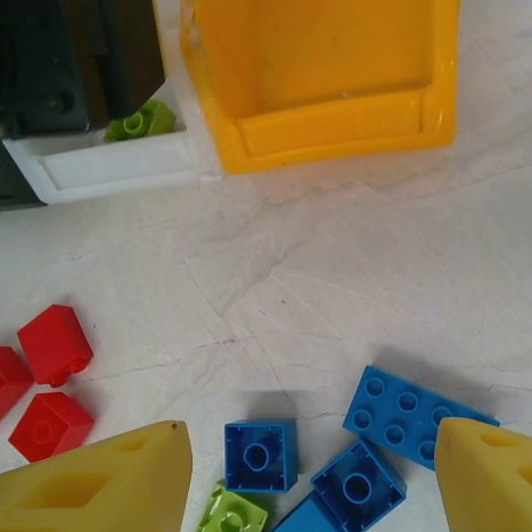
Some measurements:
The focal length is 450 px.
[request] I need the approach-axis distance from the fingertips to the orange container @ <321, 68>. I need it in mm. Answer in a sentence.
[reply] Only counting the approach direction, the orange container @ <321, 68> is forward of the fingertip plane by 228 mm.
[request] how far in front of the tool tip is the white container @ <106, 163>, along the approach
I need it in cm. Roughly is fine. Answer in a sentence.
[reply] Only counting the approach direction, the white container @ <106, 163> is forward of the fingertip plane by 17 cm.
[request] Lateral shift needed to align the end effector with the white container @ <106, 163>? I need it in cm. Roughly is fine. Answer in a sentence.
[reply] For the fingers to line up with the white container @ <106, 163>, the hand should shift 11 cm left.
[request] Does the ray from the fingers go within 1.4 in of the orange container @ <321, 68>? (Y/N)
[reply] N
